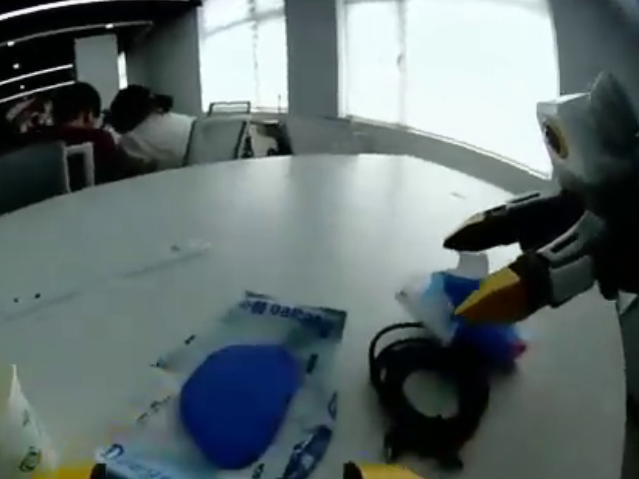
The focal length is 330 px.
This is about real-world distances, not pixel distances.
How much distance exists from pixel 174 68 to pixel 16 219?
4.063 metres

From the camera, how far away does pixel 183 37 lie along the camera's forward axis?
3.441 m

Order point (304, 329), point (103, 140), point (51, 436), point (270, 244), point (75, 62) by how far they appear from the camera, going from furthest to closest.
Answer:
point (75, 62), point (103, 140), point (270, 244), point (304, 329), point (51, 436)

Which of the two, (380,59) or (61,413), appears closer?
(61,413)

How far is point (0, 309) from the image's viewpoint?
27.2 centimetres

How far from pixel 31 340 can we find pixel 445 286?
16.79 inches

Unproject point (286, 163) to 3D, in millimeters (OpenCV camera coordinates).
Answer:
(-86, -216, 911)

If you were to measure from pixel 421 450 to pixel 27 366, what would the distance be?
356mm

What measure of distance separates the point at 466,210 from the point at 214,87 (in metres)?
3.645

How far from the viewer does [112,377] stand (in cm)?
21.3

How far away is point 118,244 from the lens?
43.8cm

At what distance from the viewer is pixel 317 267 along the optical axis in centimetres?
39.4

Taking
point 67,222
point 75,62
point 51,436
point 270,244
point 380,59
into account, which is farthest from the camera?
point 75,62

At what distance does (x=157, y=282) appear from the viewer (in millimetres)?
344

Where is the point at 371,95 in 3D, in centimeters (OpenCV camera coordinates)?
(44.1, -111.4, 234.4)

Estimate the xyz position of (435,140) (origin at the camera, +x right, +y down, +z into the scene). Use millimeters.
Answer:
(788, -682, 2042)

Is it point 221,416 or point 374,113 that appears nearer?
point 221,416

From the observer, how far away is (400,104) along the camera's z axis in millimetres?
2196

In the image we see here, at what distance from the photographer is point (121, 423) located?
171 millimetres

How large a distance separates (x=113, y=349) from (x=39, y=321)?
13.1cm

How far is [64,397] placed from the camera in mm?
183

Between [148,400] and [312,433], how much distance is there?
0.120 meters

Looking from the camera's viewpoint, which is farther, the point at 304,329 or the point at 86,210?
the point at 86,210
